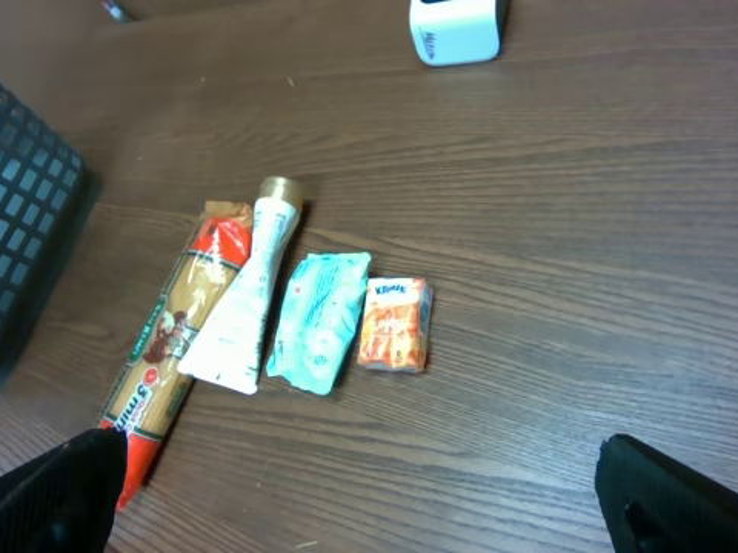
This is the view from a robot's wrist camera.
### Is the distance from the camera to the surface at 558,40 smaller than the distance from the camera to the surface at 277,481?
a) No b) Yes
a)

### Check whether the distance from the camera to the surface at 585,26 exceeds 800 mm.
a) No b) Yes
a)

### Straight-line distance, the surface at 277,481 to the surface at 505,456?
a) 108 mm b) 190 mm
b)

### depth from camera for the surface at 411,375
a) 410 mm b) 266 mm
a)

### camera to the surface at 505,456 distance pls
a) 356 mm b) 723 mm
a)

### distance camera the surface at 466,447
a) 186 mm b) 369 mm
b)

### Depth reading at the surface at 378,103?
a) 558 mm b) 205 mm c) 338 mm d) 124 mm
a)

